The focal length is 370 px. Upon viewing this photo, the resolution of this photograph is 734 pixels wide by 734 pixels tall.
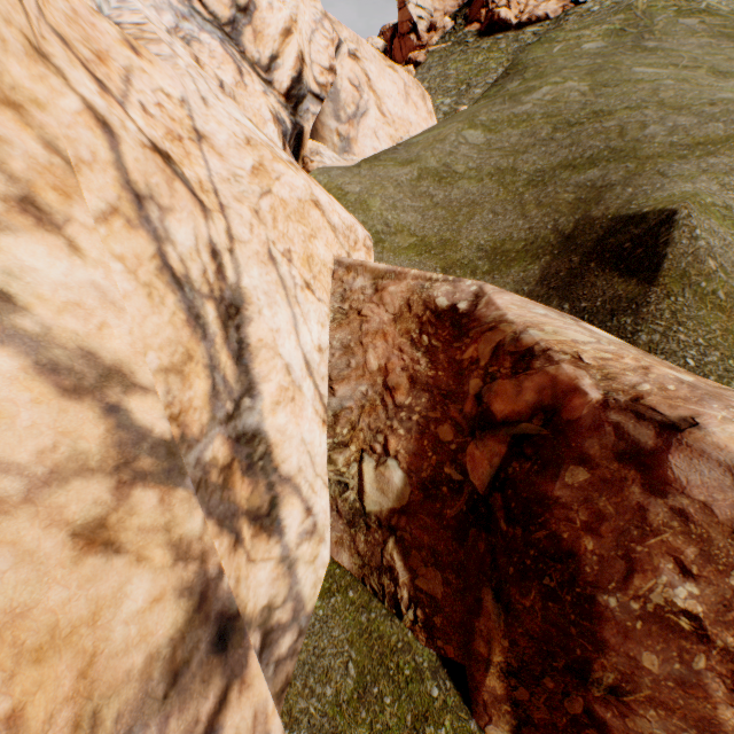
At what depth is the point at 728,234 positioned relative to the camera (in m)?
5.45

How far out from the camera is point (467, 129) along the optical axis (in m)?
13.3

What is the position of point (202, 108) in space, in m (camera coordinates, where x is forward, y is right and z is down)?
(5.93, -2.66, -4.18)

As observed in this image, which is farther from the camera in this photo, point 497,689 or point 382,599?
point 382,599

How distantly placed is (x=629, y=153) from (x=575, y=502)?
931 centimetres

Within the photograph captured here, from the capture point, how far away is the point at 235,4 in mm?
10234

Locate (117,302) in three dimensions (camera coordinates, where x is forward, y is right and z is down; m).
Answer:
(2.68, -1.82, -0.47)

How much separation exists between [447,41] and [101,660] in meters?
67.7

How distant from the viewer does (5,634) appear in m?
1.52

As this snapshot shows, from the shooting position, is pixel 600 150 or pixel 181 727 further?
pixel 600 150

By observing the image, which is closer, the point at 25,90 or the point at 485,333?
the point at 25,90

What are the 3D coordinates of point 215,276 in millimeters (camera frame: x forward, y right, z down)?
(4602, -1905, -1129)

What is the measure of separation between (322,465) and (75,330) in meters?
4.00

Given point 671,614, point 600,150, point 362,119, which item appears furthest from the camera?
point 362,119

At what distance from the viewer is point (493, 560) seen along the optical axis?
12.9 feet

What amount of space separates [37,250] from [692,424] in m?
5.05

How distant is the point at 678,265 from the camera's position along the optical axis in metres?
5.25

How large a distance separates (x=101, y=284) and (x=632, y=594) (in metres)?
4.71

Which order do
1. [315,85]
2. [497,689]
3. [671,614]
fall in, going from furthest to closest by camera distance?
[315,85] → [497,689] → [671,614]

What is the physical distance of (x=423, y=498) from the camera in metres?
4.90

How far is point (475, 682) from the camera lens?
369 cm

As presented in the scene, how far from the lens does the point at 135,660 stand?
1.95m

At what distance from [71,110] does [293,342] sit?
354cm
